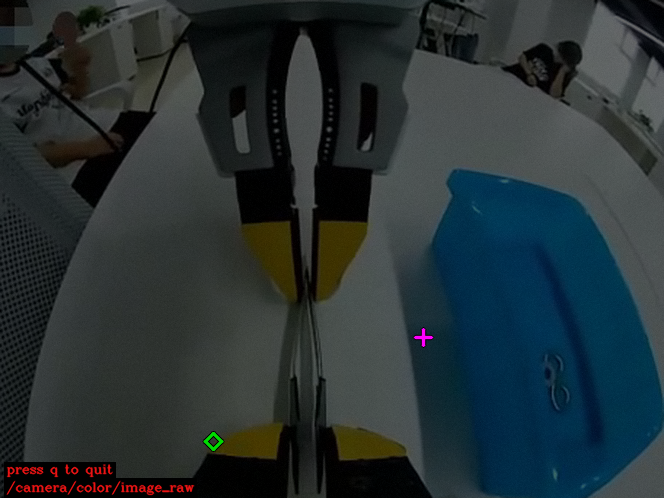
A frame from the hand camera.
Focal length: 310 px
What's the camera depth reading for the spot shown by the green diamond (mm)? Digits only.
105
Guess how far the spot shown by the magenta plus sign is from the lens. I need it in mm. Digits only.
149
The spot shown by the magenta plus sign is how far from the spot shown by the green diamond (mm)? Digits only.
113
